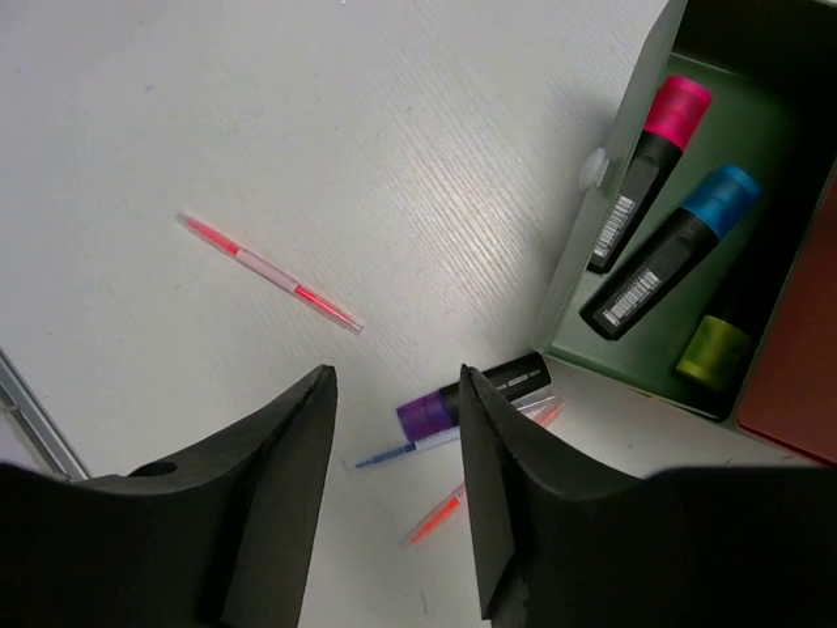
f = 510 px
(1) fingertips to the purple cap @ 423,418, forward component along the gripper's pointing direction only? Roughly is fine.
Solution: about 3 inches
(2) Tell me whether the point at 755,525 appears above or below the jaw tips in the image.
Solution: below
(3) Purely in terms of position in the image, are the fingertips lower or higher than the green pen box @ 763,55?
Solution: lower
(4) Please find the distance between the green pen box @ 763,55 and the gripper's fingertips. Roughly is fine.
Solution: about 10 inches
